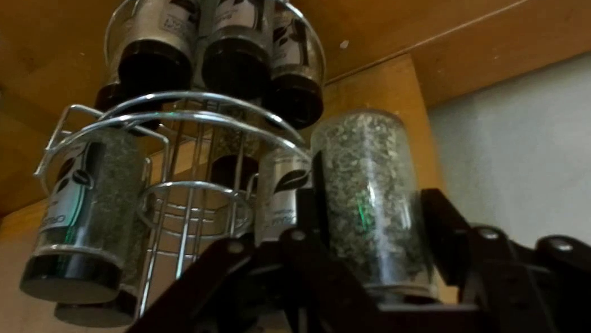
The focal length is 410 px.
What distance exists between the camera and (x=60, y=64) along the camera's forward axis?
0.396 metres

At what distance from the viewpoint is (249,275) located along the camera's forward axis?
114 millimetres

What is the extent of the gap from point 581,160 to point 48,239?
1.362 feet

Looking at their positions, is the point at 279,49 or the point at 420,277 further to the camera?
the point at 279,49

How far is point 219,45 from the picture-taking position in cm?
26.3

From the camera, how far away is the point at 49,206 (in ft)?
0.724

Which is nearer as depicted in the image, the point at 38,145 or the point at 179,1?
the point at 179,1

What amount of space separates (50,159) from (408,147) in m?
0.187

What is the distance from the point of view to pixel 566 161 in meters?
0.376

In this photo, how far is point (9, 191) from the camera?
58.0 cm

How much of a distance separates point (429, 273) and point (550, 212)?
28.2 centimetres

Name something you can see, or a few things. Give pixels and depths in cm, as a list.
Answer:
- bottle (374,195): 15.6 cm

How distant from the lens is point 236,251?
115mm

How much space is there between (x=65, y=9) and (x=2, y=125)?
20.1 centimetres

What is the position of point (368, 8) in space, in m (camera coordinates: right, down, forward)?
(0.062, -0.134, 0.349)

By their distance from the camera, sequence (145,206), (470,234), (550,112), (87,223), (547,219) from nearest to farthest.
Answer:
(470,234), (87,223), (145,206), (547,219), (550,112)

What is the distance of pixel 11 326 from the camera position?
0.491 metres

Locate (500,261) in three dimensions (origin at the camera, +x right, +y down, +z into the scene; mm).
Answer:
(52, 24, 106)
